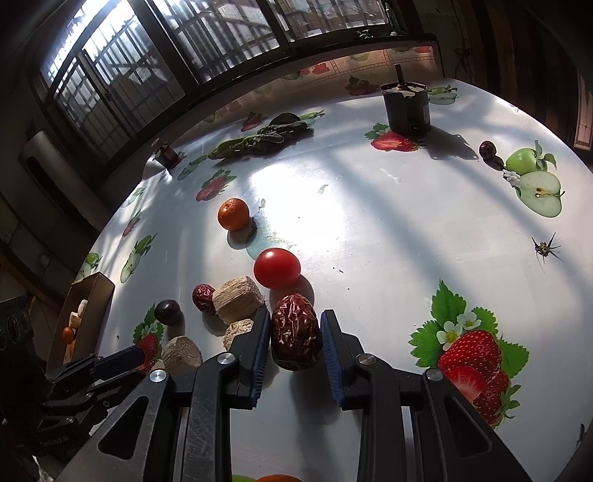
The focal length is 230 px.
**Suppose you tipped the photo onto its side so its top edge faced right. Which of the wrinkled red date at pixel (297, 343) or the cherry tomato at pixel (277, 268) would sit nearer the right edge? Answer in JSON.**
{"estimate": "the cherry tomato"}

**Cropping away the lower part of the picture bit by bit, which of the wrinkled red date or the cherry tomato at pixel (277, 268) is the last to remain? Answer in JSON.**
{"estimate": "the cherry tomato"}

